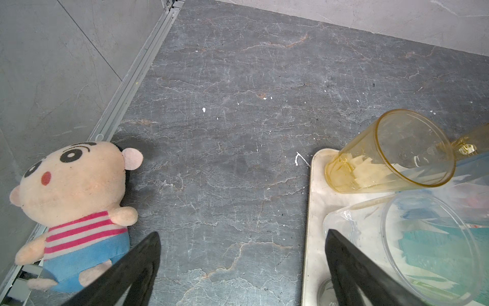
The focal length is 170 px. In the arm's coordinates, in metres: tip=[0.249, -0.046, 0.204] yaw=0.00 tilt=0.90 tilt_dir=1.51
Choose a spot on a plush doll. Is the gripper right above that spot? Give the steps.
Plush doll: pixel (68, 193)
Going straight down, the gripper lands at: (235, 235)
Gap right in the image: about -0.197 m
Gap up in the image: about 0.044 m
Image right, in the arm's axes = (cos(yaw), sin(yaw)) = (cos(0.00), sin(0.00)) = (1.000, 0.000)
Image up, in the arm's axes = (-sin(yaw), cos(yaw)) = (0.000, 1.000)
Move = gap right * image right + gap up * image up = -0.197 * (1.000, 0.000) + 0.044 * (0.000, 1.000) = (-0.197, 0.044) m
New position = tip + move = (0.249, -0.046) + (-0.197, 0.044) = (0.052, -0.002) m
Length of the move = sqrt((-0.197)^2 + 0.044^2) = 0.202 m
Lined up (within 0.02 m)? 0.202 >= 0.02, so no
